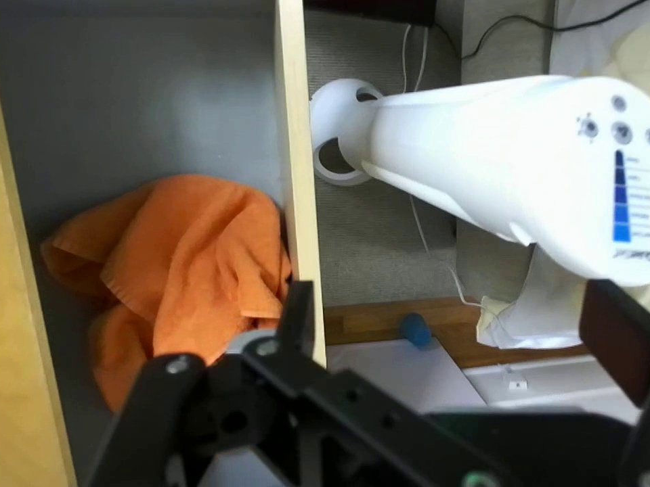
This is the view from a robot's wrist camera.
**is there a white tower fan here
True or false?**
true

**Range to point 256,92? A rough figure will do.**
71 cm.

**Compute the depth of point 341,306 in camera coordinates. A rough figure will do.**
Its depth is about 129 cm.

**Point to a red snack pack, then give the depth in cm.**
I can't see the red snack pack here.

